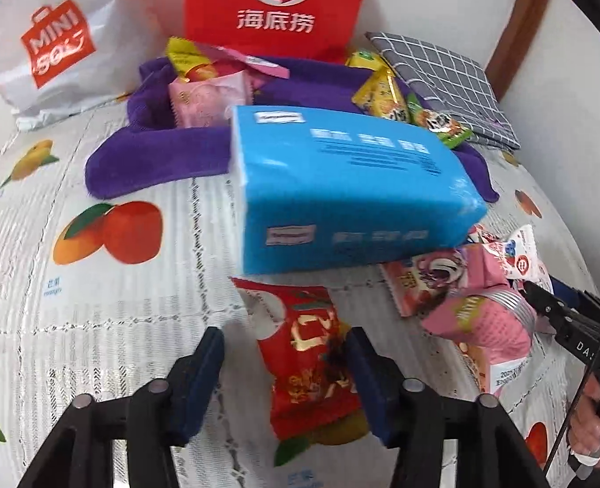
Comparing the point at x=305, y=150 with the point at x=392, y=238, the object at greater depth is the point at x=392, y=238.
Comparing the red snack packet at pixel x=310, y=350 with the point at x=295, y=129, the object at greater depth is the point at x=295, y=129.
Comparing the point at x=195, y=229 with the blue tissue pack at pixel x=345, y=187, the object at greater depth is the point at x=195, y=229.
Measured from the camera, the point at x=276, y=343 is 10.2 cm away.
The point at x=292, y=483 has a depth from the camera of 8.4 cm.
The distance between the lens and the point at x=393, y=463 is 9.5 cm.
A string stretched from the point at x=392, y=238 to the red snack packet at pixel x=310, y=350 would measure 8.0 cm.
